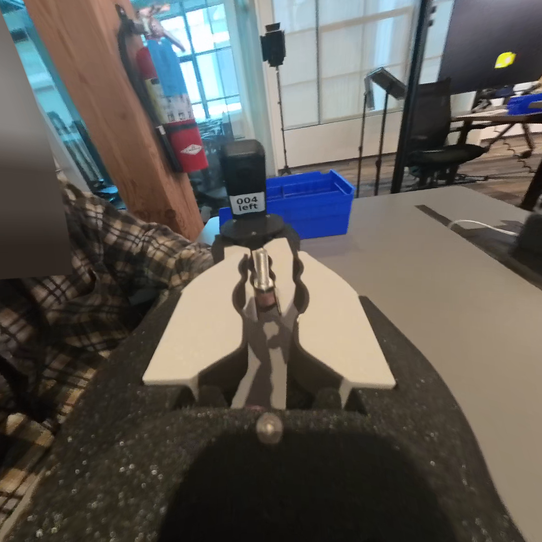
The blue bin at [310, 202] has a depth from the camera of 45.7 cm.
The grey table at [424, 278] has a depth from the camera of 35.7 cm.
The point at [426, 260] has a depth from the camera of 39.3 cm.
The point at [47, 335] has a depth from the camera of 28.4 cm.
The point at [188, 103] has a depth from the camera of 64.3 cm.
